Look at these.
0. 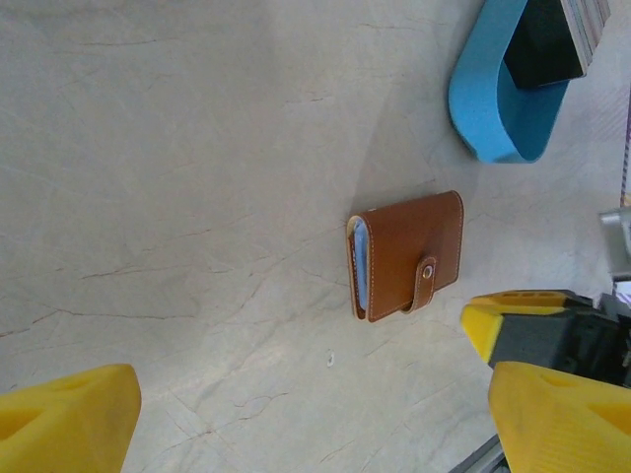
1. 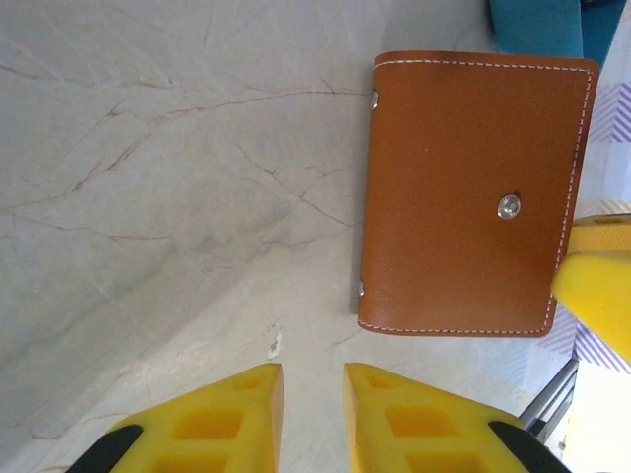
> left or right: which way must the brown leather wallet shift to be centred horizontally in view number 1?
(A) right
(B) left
(B)
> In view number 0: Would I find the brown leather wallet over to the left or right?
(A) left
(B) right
(B)
